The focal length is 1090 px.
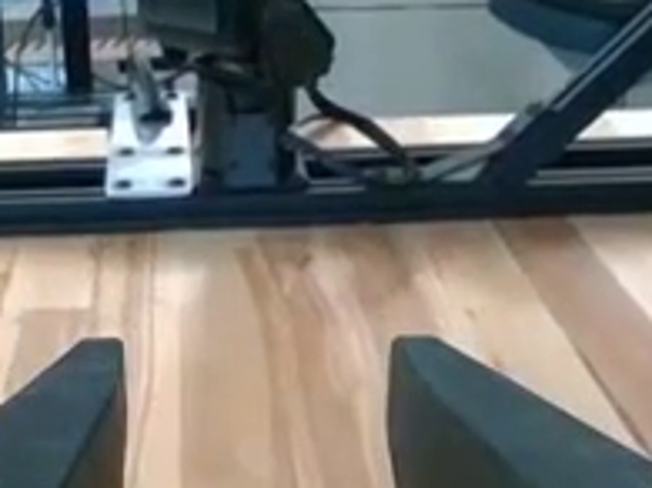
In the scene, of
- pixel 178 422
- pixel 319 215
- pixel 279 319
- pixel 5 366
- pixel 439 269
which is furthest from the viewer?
pixel 319 215

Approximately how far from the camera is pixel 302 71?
0.587 meters

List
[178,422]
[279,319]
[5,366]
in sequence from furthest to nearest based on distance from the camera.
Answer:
[279,319], [5,366], [178,422]

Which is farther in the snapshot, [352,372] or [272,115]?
[272,115]

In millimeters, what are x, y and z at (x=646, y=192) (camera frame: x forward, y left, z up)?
(642, -178, 30)

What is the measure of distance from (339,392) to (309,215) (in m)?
0.173

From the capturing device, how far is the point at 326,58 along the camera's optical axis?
23.39 inches

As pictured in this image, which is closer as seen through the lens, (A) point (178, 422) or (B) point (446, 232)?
(A) point (178, 422)

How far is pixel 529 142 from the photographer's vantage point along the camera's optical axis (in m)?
0.624

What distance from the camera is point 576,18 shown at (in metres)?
2.546

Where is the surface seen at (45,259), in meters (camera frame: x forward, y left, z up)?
(0.574, 0.153, -0.008)

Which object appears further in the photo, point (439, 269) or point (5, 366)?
point (439, 269)

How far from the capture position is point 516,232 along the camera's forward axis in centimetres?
61.5

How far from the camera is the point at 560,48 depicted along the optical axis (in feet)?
8.620

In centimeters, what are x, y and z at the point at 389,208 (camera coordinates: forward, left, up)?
(62.6, -3.4, 2.0)

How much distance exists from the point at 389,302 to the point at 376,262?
0.043 metres

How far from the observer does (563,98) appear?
0.619 meters

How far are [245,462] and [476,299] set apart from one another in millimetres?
173

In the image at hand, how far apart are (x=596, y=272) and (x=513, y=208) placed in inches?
2.96

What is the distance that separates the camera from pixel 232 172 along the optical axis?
0.620m

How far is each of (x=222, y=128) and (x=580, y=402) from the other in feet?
0.825

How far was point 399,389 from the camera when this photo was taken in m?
0.103

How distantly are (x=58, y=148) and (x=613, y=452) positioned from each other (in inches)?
26.37
